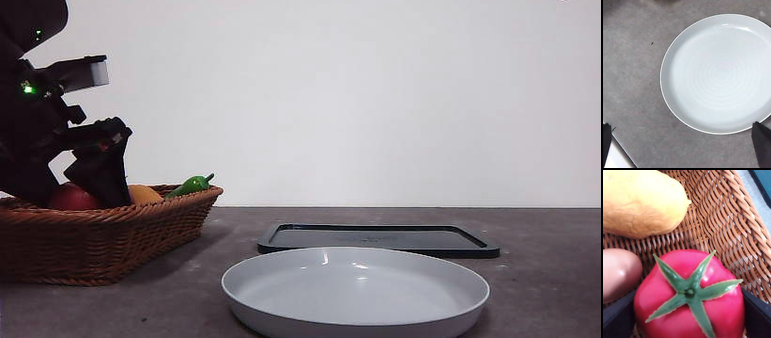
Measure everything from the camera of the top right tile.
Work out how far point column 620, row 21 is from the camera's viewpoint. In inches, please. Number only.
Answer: 18.0
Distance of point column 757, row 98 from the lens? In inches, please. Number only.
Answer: 12.8
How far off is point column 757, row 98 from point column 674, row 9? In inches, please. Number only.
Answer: 8.7
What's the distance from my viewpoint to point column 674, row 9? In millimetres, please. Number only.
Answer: 426
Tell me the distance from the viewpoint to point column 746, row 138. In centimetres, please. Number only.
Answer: 31.7
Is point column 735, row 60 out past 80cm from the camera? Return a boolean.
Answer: False
